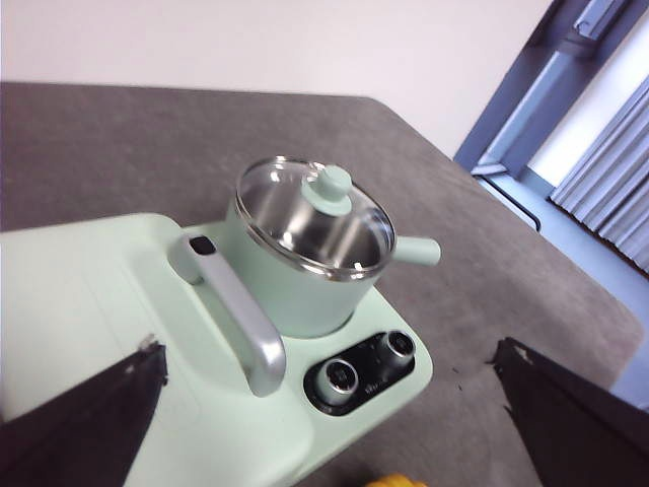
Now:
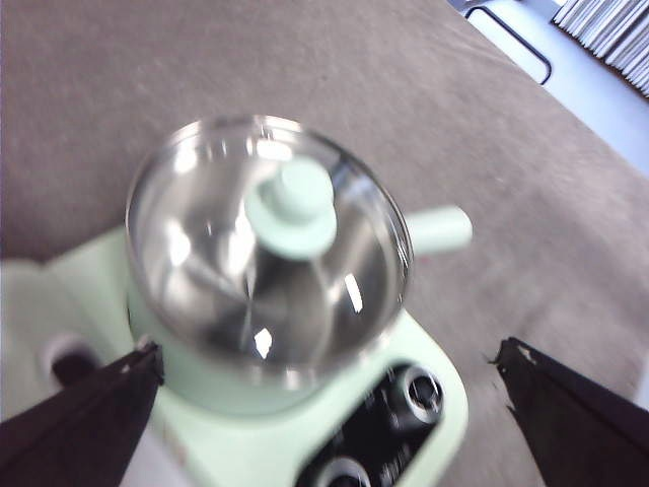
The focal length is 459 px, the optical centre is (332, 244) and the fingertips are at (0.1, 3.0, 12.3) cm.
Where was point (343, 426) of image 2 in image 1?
[342, 352]
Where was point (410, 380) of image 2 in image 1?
[391, 335]
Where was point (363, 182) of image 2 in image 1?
[369, 202]
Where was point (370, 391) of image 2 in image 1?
[363, 340]
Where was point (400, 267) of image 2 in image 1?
[387, 243]
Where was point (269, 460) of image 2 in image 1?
[292, 355]
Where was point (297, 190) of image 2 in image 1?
[333, 177]
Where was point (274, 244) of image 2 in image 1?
[316, 206]
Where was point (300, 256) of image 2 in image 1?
[330, 213]
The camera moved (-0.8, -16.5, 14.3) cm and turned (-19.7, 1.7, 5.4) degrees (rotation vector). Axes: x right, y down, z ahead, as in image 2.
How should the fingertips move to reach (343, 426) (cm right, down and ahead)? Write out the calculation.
Match in image 1: (342, 352)
Lens distortion: small
With the camera's turn undone = (342, 352) rotated by (19.7, -1.7, -5.4) degrees = (331, 191)
Parallax in y = 191 - 426 = -235 px
Pixels from centre = 191 - 244 = -53 px
Depth = (focal length * move down - pixels from centre * move ahead) / parallax = (459 * (-16.5) - (-53) * 14.3) / (-235) = (-7573.5 - (-757.9)) / (-235) = -6815.6 / (-235) = 29.0 cm
Right of the camera = (x - centre x) * depth / focal length = (343 - 332) * 29.0 / 459 = 0.7 cm
Down from the camera = (y - centre y) * depth / focal length = (426 - 244) * 29.0 / 459 = 11.5 cm
Offset = (right, down, depth) - fingertips = (0.7, 11.5, 29.0) - (0.1, 3.0, 12.3) = (0.6, 8.5, 16.7) cm
Between the fingers? no
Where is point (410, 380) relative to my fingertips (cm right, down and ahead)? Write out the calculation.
Match in image 1: (391, 335)
Lens distortion: small
With the camera's turn undone = (391, 335) rotated by (19.7, -1.7, -5.4) degrees = (378, 170)
Parallax in y = 170 - 380 = -210 px
Pixels from centre = 170 - 244 = -74 px
Depth = (focal length * move down - pixels from centre * move ahead) / parallax = (459 * (-16.5) - (-74) * 14.3) / (-210) = (-7573.5 - (-1058.2)) / (-210) = -6515.3 / (-210) = 31.0 cm
Right of the camera = (x - centre x) * depth / focal length = (410 - 332) * 31.0 / 459 = 5.3 cm
Down from the camera = (y - centre y) * depth / focal length = (380 - 244) * 31.0 / 459 = 9.2 cm
Offset = (right, down, depth) - fingertips = (5.3, 9.2, 31.0) - (0.1, 3.0, 12.3) = (5.2, 6.2, 18.7) cm
Between the fingers? no
